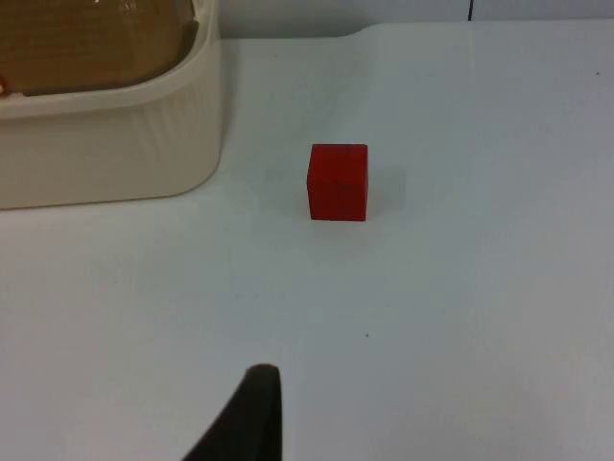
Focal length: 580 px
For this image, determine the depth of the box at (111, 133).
It's roughly 48.4 cm from the lens.
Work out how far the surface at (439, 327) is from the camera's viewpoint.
The depth is 43.6 cm.
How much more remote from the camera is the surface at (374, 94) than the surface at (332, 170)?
I'd say 14.8 cm.
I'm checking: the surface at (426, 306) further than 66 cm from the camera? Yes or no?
No
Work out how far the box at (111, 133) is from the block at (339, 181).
roughly 19.1 cm
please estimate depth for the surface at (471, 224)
49.9 cm or so.
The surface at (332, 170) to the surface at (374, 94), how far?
I get 18.6 cm.
